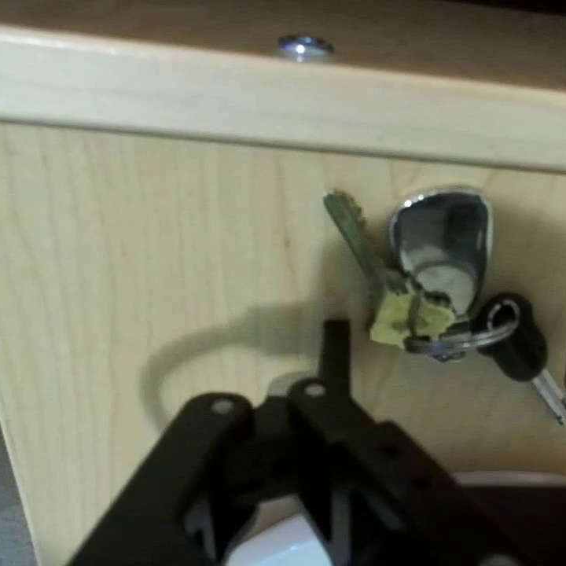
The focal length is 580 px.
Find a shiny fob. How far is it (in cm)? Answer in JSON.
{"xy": [443, 237], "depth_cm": 14.7}
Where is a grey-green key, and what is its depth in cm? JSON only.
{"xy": [354, 229], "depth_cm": 14.2}
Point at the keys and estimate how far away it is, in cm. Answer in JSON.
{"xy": [439, 310], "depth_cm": 15.5}
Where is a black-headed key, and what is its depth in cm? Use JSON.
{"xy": [522, 347], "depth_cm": 16.5}
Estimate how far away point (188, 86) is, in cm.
12.2
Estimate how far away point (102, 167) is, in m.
0.131
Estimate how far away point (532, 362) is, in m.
0.168
